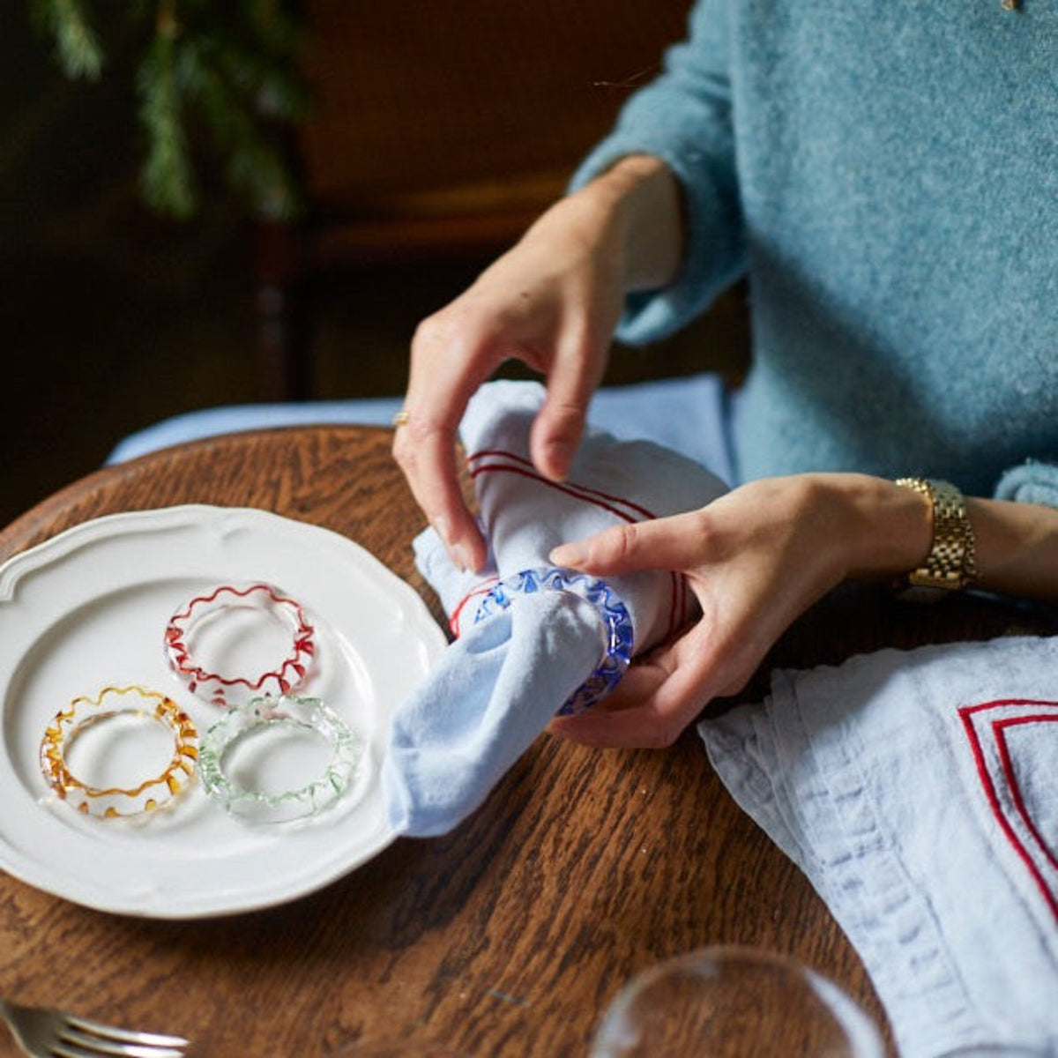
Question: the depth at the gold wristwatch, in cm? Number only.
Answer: 85.6

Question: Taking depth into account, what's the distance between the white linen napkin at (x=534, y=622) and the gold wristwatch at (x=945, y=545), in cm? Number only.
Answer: 20.0

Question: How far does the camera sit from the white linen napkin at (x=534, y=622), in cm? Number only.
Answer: 75.1

